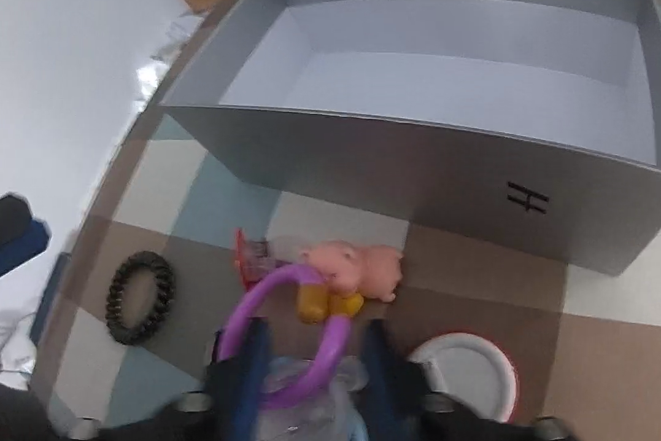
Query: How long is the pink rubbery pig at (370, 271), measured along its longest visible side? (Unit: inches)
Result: 1.3 in
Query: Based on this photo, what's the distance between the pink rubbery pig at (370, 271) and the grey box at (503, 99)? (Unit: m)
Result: 0.098 m
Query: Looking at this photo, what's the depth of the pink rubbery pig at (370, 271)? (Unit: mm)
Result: 130 mm
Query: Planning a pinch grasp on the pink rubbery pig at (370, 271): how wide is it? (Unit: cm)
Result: 1.7 cm
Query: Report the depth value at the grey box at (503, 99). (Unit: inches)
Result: 5.7 in
